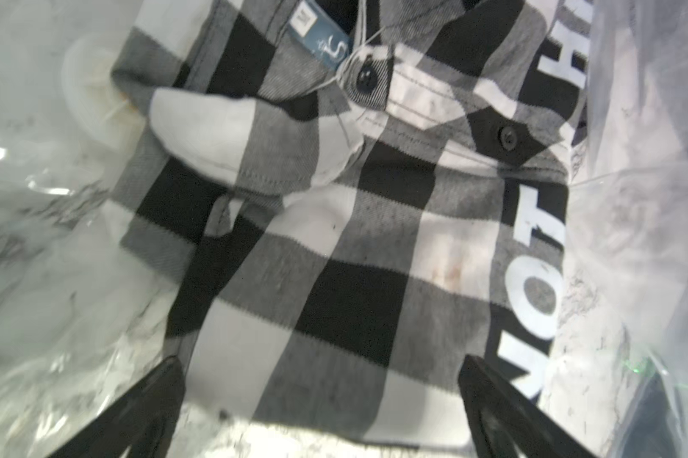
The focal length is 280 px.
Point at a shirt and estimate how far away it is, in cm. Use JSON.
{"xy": [349, 213], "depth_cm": 13.6}
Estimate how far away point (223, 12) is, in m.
0.115
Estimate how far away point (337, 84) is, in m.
0.138
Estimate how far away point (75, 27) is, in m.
0.138
